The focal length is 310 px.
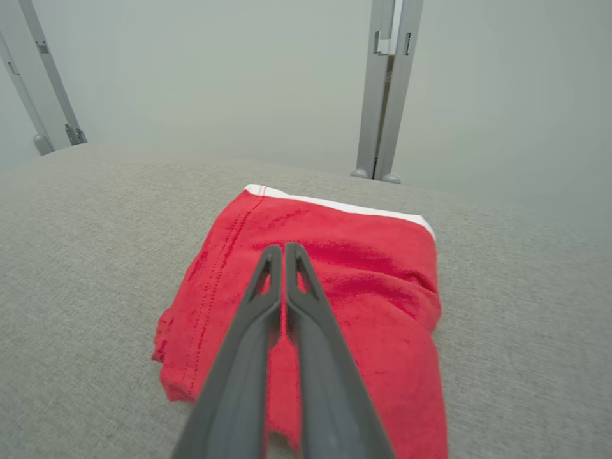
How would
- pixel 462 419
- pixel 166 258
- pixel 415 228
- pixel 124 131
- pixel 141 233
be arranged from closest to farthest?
pixel 462 419 → pixel 415 228 → pixel 166 258 → pixel 141 233 → pixel 124 131

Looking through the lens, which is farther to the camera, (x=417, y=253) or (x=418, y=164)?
(x=418, y=164)

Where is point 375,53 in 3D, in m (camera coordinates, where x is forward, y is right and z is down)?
(0.585, 0.126, -0.319)

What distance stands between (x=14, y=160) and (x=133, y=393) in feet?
3.72

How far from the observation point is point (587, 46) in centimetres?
48.0

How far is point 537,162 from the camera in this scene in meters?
0.59

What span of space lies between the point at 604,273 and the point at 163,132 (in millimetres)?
951

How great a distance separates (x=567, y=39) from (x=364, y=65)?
0.983ft

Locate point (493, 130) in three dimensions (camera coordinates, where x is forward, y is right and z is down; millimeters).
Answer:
(585, 328, -174)

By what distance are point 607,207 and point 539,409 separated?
58.0 cm

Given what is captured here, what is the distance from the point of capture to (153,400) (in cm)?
17.6

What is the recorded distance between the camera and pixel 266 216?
0.22m

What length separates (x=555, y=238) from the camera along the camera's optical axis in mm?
309

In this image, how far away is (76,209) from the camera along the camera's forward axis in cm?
33.5

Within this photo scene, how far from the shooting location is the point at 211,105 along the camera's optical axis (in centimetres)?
77.2

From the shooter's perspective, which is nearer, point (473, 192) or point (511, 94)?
point (511, 94)

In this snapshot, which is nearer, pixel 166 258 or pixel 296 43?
pixel 166 258

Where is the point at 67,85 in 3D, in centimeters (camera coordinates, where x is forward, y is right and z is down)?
(93.2, -77.1, -47.1)

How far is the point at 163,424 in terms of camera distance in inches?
6.58

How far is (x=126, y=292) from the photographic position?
0.24 meters

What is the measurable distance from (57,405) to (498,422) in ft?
0.83

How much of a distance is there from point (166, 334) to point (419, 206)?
282 mm

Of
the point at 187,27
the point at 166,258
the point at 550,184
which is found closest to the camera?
the point at 166,258
